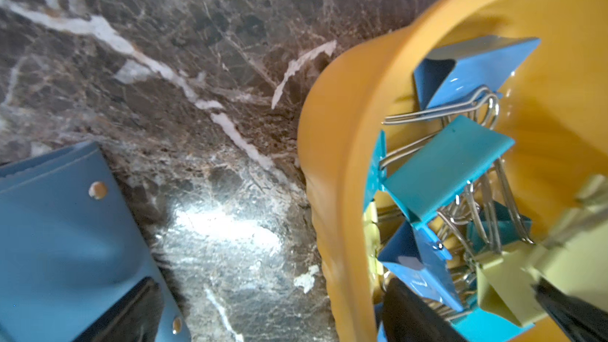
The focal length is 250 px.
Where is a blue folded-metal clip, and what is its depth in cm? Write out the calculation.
Position in the image: (460, 153)
Opposite edges: (400, 208), (487, 128)
Size in the image = √((487 - 400)² + (208 - 128)²) = 118 px
Real size ≈ 5.3 cm
Depth = focal length · real size / size in the image = 250 · 5.3 / 118 = 11.2 cm
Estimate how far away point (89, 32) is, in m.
0.09
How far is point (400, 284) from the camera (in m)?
0.09
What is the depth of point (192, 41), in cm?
10.1
